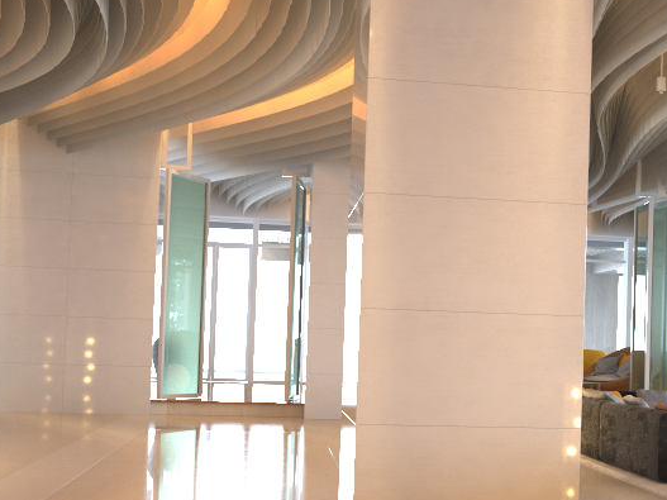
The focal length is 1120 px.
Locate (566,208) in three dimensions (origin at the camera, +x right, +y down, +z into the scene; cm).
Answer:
(129, -24, 617)

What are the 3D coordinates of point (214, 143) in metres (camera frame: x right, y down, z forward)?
(-1.68, -1.51, 16.55)

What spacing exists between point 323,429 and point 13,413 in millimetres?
4369

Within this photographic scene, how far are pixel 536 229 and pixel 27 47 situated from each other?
21.4 ft

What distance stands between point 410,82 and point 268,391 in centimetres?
1340

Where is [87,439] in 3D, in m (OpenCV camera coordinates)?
(-2.46, 1.93, 11.66)

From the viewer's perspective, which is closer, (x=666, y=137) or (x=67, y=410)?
(x=666, y=137)

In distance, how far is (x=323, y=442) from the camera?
11920 mm

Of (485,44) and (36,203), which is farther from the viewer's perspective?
(36,203)

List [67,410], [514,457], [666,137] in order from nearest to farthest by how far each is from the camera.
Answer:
1. [514,457]
2. [666,137]
3. [67,410]

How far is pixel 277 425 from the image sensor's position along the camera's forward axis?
46.3 feet

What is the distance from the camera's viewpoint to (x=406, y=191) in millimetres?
6124

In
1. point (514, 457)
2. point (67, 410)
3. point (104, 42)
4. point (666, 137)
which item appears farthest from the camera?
point (67, 410)

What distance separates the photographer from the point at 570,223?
6161 mm

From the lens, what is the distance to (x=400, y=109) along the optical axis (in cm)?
616

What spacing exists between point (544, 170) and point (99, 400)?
1072cm

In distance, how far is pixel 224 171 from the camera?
17587 millimetres

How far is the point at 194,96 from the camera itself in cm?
1279

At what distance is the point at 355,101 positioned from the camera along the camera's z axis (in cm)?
718

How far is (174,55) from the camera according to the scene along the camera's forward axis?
11948 millimetres

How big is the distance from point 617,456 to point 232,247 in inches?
570

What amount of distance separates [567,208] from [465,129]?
716 millimetres
